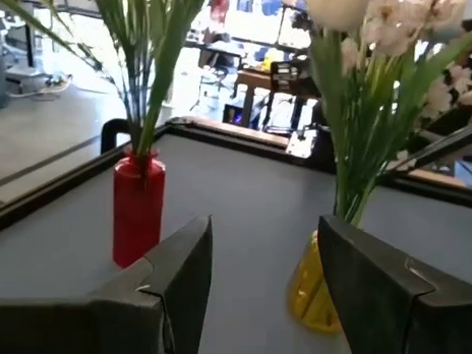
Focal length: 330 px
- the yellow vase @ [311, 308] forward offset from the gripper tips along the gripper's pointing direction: 16.2 cm.
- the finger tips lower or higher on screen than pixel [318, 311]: Higher.
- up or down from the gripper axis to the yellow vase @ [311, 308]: Down.
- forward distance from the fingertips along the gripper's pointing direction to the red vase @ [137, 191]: 21.1 cm.
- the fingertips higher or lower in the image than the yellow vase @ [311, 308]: Higher.
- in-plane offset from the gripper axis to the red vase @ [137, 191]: 11.0 cm left, then 7.5 cm down.
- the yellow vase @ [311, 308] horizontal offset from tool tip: 6.5 cm right.
